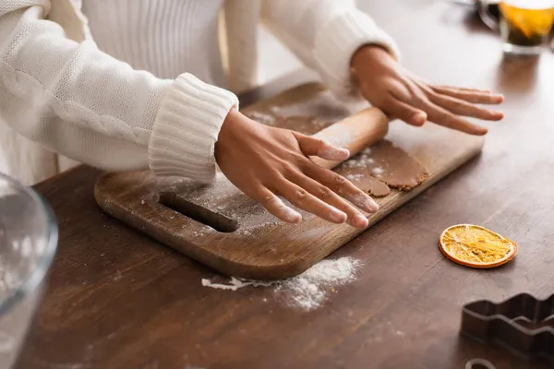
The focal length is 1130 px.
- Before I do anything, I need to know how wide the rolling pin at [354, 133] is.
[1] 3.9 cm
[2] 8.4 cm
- 1
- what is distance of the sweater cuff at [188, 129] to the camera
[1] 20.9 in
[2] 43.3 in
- 2
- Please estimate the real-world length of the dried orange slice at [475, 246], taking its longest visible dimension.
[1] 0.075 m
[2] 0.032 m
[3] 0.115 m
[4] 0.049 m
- 1
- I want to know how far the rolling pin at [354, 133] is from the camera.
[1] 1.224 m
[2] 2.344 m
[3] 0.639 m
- 1
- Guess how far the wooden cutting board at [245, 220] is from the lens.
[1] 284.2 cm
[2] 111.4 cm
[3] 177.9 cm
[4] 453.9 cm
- 2
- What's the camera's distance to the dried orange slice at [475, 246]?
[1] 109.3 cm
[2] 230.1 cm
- 1
